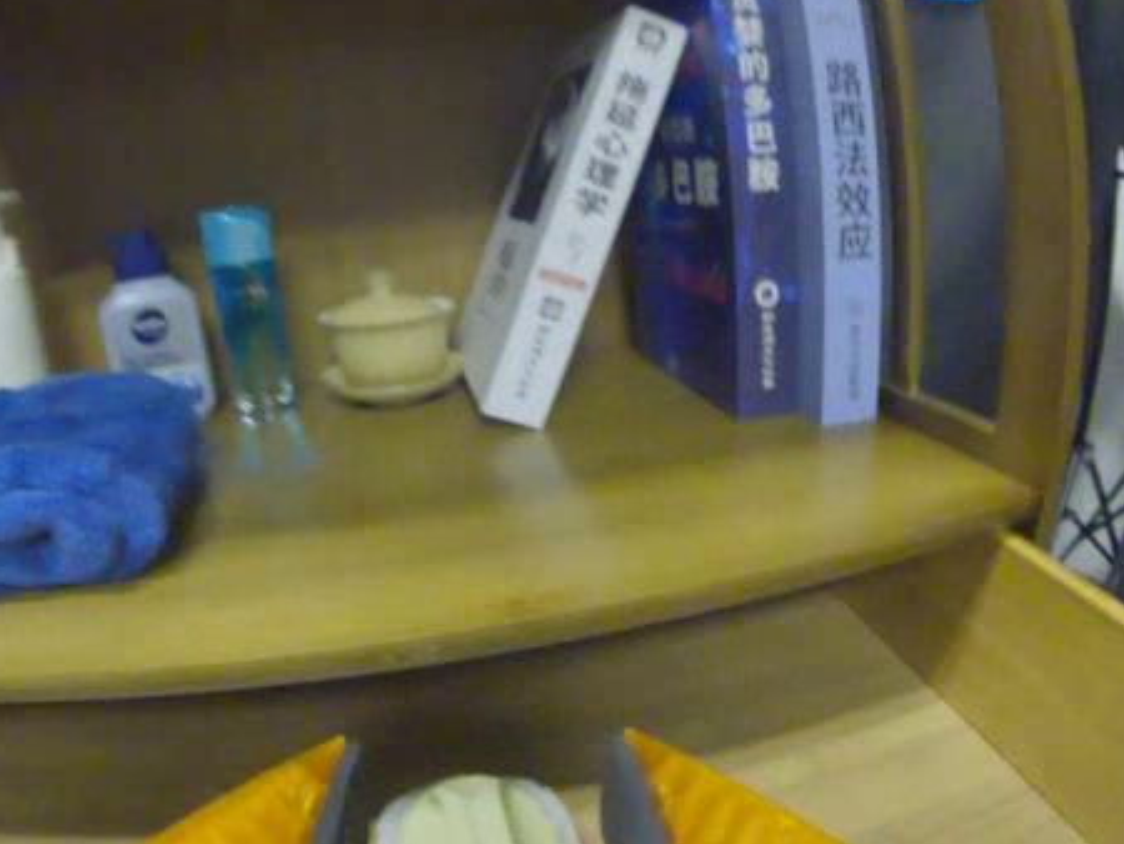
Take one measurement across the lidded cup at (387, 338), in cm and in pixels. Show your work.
Real size ≈ 6.9 cm
Opposite edges: (329, 341), (451, 336)
Apparent size = √((451 - 329)² + (341 - 336)²) = 122 px
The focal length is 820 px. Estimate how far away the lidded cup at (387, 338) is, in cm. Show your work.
Distance = focal length × real size / apparent size = 820 × 6.9 / 122 = 46.4 cm
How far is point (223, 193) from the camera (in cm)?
50.0
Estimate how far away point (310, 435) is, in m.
0.436
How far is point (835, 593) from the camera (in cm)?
40.0
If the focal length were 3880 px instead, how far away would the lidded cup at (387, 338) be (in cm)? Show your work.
Distance = focal length × real size / apparent size = 3880 × 6.9 / 122 = 219.4 cm
